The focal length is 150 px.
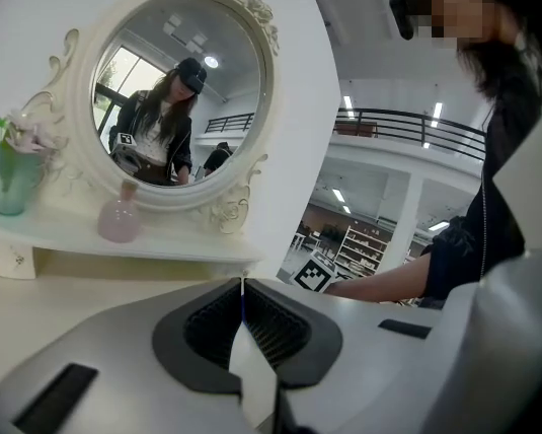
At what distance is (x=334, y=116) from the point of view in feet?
3.120

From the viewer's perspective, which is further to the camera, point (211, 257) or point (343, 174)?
point (343, 174)

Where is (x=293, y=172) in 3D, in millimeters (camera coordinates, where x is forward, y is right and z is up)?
(706, 108, 207)

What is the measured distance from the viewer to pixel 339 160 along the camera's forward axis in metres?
2.881

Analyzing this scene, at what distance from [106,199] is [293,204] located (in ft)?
2.520

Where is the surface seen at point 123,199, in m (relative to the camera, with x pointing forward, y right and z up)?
(0.191, -0.253, 0.026)

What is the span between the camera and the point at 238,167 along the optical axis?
16.98 inches

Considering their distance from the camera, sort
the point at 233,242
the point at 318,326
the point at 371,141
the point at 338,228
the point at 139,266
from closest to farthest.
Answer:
the point at 318,326 → the point at 139,266 → the point at 233,242 → the point at 371,141 → the point at 338,228

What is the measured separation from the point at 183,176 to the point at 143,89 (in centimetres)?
23.1

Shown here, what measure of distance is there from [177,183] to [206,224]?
0.145 m

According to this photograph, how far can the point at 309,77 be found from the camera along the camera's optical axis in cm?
55.1

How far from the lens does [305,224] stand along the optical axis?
619.4cm

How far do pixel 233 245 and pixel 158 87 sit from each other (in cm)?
47.8

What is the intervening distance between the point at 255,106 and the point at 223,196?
320mm

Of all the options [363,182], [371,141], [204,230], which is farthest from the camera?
[363,182]

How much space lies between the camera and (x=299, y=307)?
0.232 feet

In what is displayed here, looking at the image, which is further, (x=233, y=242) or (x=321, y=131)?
(x=321, y=131)

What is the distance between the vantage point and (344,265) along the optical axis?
19.257ft

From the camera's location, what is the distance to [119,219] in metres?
0.187

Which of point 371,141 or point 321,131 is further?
point 371,141

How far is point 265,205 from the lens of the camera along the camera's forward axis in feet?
2.013

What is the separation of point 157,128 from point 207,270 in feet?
1.246

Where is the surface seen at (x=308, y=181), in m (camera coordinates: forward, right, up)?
(0.896, 0.227, 0.212)
